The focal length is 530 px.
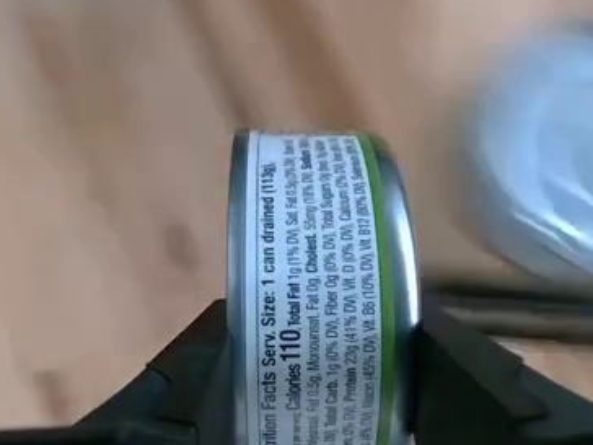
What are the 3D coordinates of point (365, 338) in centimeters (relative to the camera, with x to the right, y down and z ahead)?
(1.2, 2.0, 9.0)

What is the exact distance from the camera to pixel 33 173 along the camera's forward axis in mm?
348

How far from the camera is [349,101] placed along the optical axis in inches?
14.70

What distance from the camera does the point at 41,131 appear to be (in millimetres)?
355

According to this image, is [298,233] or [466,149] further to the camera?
[466,149]

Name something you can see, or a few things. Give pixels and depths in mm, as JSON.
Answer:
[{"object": "short round tin", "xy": [325, 305], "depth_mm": 90}]

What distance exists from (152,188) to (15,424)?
0.169 metres

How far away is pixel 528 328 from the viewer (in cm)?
34.5

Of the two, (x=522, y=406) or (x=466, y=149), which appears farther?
(x=466, y=149)

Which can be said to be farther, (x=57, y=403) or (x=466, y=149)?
(x=466, y=149)

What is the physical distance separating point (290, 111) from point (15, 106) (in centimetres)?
19.0

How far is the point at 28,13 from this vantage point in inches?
14.72

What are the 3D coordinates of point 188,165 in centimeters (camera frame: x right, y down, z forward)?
(-7.3, -3.8, 35.6)

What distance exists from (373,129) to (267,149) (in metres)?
0.273

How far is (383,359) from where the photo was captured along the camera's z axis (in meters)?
0.090

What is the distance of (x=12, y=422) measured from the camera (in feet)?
1.023

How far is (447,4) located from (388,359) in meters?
0.368

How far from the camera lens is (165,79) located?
0.369 meters
